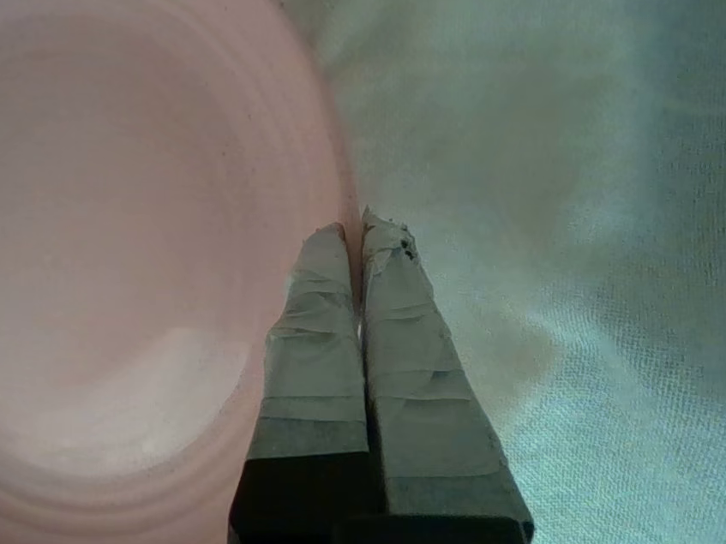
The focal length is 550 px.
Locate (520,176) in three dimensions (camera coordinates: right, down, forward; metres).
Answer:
(0.032, -0.019, 0.115)

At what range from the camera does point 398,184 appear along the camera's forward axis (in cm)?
12.4

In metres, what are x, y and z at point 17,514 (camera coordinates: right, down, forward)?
(-0.112, 0.079, 0.168)

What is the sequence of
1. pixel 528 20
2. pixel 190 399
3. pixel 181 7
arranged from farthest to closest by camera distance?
pixel 190 399 → pixel 181 7 → pixel 528 20

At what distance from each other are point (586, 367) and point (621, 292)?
1.7 cm

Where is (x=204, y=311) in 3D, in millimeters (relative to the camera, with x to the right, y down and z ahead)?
(-48, 12, 162)

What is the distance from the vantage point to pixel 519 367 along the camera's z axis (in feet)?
0.403

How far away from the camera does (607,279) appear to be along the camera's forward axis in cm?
11.5

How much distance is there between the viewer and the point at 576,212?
114 millimetres

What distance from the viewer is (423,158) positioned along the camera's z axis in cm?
12.0

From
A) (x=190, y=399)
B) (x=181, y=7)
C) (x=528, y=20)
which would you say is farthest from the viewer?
(x=190, y=399)

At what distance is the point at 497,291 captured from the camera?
0.398ft

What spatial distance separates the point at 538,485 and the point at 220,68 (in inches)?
4.98

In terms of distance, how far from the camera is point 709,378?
11.3 cm

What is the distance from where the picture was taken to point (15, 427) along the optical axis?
0.573 feet

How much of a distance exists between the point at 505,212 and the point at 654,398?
0.047 m

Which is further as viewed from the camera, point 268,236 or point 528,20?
point 268,236

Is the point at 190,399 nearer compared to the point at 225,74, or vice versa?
the point at 225,74

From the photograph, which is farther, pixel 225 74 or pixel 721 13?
pixel 225 74

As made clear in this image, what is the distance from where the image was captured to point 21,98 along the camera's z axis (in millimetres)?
158

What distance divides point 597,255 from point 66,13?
0.492 feet

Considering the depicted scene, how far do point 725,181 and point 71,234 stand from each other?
0.170 m

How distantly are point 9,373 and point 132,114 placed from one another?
3.83 inches
